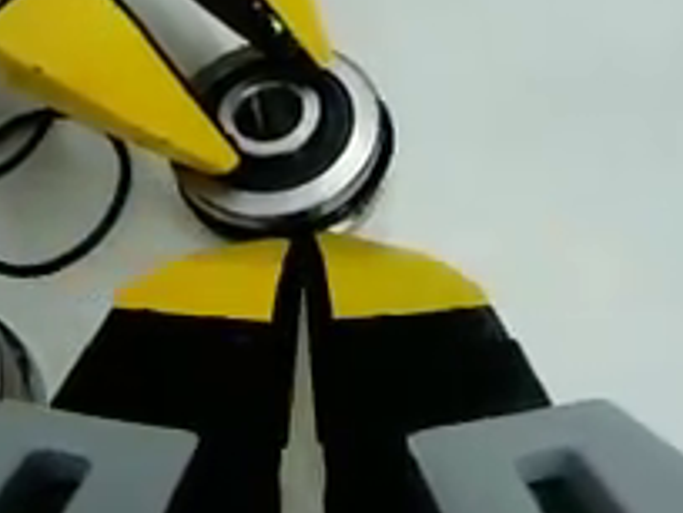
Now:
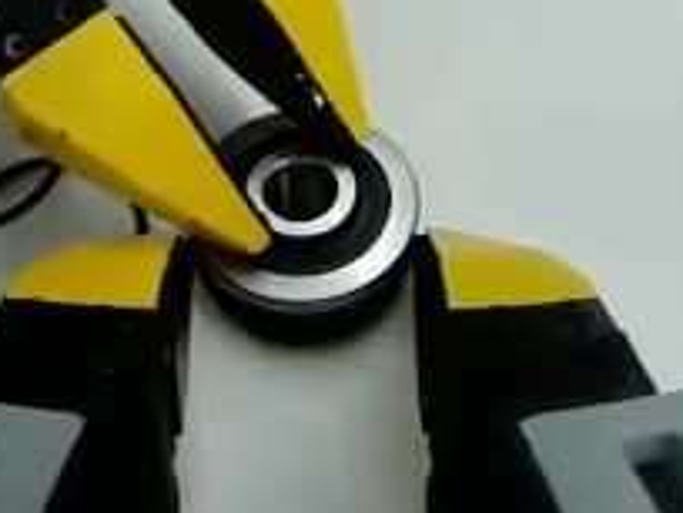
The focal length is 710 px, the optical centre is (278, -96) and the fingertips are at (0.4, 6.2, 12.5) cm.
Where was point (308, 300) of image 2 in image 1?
[278, 215]
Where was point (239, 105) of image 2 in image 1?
[210, 40]
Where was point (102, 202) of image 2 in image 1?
[87, 140]
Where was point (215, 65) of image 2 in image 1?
[185, 3]
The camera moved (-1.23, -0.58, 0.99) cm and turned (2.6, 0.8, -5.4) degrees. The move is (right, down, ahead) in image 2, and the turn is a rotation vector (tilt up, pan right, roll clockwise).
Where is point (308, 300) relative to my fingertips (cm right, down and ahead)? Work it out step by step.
Match in image 1: (278, 215)
Lens distortion: too large to triangulate
Depth by eye ≈ 10.3 cm
Right of the camera ≈ 0.5 cm
Down from the camera ≈ 6.5 cm
Offset = (right, down, depth) - fingertips = (0.5, 6.5, 10.3) - (0.4, 6.2, 12.5) = (0.1, 0.3, -2.2) cm
Between the fingers? yes
